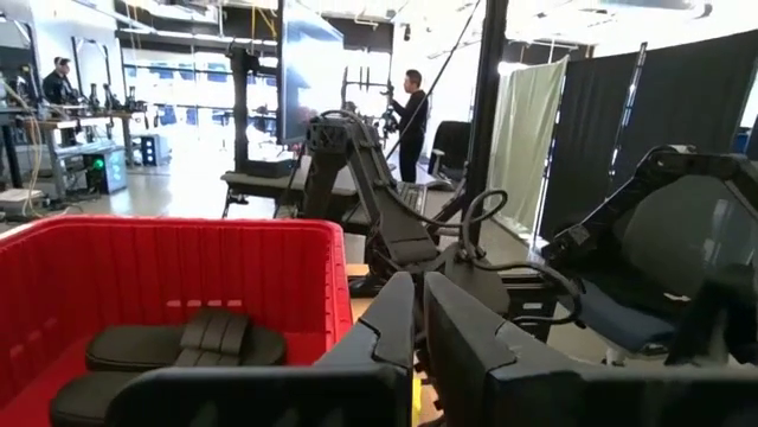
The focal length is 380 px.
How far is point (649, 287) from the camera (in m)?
1.670
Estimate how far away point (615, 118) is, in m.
3.159
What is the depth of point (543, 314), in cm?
91.3
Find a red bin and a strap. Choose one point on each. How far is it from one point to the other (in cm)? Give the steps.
Red bin: at (98, 272), depth ≈ 58.5 cm
Strap: at (217, 327), depth ≈ 57.4 cm
Offset across the image ≈ 20.6 cm
Depth offset = 58.5 - 57.4 = 1.1 cm
Distance = √(offset across the image² + depth offset²) = √(20.6² + 1.1²) = 20.6 cm
